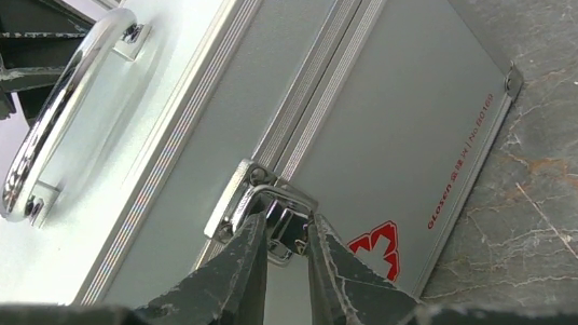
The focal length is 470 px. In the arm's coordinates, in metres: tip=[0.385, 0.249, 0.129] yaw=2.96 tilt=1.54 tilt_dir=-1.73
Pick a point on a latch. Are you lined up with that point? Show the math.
Latch: at (260, 192)
Where the gripper would land if lowered vertically: (290, 225)
Offset right in the image ≈ -0.004 m
Offset up in the image ≈ 0.008 m
Image right, in the arm's axes = (cos(yaw), sin(yaw)) = (cos(2.96), sin(2.96)) = (-0.984, 0.181)
Image up, in the arm's axes = (-sin(yaw), cos(yaw)) = (-0.181, -0.984)
Move = offset right × image right + offset up × image up = -0.004 × (-0.984, 0.181) + 0.008 × (-0.181, -0.984) = (0.002, -0.009) m
Goal = tip + move = (0.385, 0.249) + (0.002, -0.009) = (0.387, 0.240) m
Distance to move = √(0.002² + (-0.009)²) = 0.009 m
Lined up (within 0.02 m)? 0.009 < 0.02, so yes
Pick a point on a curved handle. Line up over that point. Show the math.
Curved handle: at (117, 28)
Where the gripper would land if lowered vertically: (290, 225)
Offset right in the image ≈ -0.030 m
Offset up in the image ≈ 0.069 m
Image right, in the arm's axes = (cos(yaw), sin(yaw)) = (cos(2.96), sin(2.96)) = (-0.984, 0.181)
Image up, in the arm's axes = (-sin(yaw), cos(yaw)) = (-0.181, -0.984)
Move = offset right × image right + offset up × image up = -0.030 × (-0.984, 0.181) + 0.069 × (-0.181, -0.984) = (0.017, -0.073) m
Goal = tip + move = (0.385, 0.249) + (0.017, -0.073) = (0.402, 0.176) m
Distance to move = √(0.017² + (-0.073)²) = 0.075 m
Already lined up (within 0.02 m)? 0.075 ≥ 0.02, so no
